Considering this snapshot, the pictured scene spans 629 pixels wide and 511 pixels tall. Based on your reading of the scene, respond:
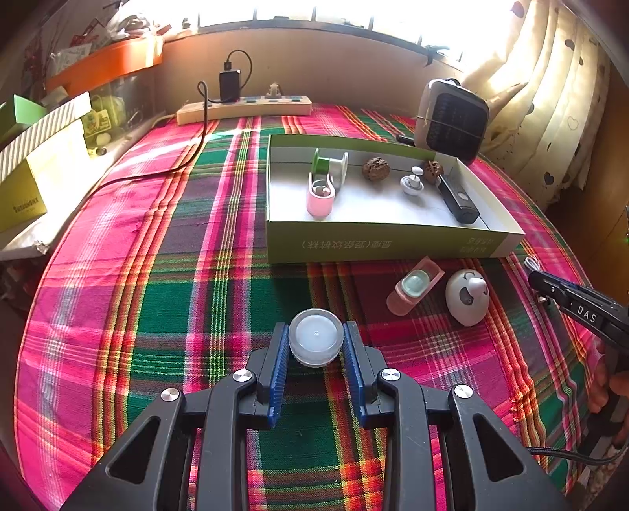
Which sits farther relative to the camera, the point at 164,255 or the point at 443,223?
the point at 443,223

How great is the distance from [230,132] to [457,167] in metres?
0.328

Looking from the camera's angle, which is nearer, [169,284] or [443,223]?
[169,284]

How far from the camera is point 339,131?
0.339m

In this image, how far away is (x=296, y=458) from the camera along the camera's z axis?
0.296 feet

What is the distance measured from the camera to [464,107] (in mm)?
252

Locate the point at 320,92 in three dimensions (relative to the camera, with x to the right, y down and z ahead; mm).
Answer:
(15, -431, 487)

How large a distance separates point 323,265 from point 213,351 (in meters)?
0.090

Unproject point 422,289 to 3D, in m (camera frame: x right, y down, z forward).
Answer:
(0.065, 0.013, 0.135)

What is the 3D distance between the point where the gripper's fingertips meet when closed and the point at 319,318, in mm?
15

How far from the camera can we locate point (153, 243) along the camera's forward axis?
0.162 metres

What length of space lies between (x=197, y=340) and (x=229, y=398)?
71mm

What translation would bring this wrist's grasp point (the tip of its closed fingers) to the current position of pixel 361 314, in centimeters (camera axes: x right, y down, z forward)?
(2.9, -0.6, 1.5)

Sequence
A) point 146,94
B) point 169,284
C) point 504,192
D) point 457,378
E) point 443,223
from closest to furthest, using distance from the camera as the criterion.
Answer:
1. point 457,378
2. point 169,284
3. point 443,223
4. point 504,192
5. point 146,94

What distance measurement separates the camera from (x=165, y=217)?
182 millimetres

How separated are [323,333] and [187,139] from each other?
348 mm

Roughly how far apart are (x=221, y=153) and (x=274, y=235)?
19.5cm

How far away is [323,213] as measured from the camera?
0.628 ft

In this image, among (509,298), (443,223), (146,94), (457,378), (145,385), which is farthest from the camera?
(146,94)

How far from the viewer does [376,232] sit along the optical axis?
145mm

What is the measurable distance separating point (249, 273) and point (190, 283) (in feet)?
0.136

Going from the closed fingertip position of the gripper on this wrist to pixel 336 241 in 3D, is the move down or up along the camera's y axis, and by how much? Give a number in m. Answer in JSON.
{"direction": "up", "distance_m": 0.051}

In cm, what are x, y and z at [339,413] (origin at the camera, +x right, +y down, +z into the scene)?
(1.3, 7.4, 10.7)

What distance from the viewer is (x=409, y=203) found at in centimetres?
22.7

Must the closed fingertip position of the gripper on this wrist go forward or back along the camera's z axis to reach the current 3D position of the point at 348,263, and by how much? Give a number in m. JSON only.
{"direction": "forward", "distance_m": 0.038}

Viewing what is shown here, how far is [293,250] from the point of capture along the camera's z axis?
0.150m

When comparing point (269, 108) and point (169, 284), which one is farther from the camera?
point (269, 108)
